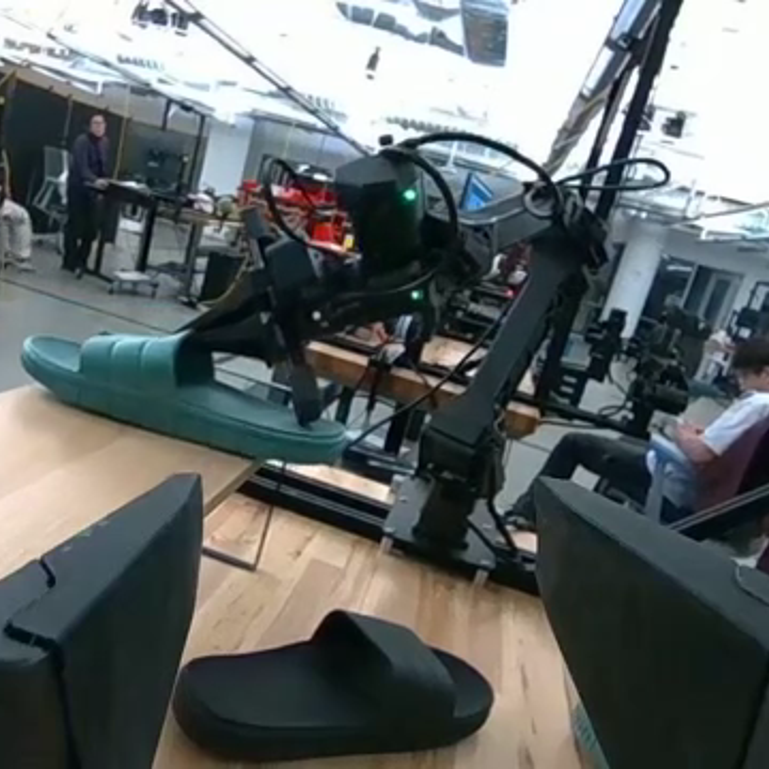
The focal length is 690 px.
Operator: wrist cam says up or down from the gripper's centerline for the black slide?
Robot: down
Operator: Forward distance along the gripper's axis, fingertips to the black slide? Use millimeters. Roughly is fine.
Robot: 284 mm
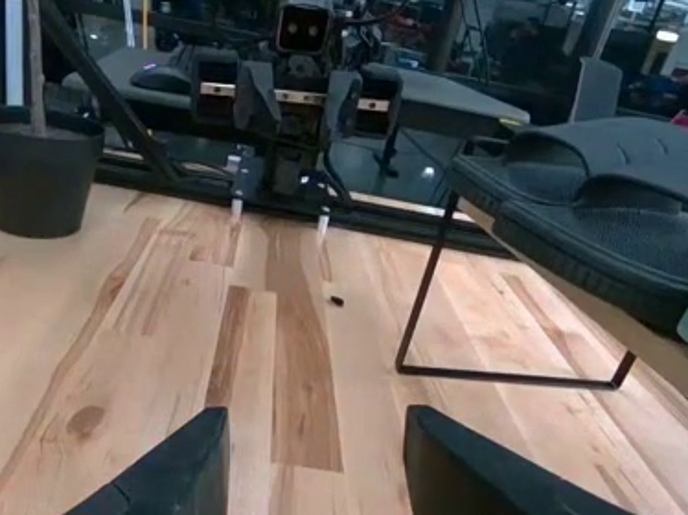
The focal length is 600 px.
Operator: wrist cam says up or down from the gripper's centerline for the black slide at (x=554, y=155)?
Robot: up
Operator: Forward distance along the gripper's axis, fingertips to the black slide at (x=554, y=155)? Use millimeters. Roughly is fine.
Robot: 254 mm
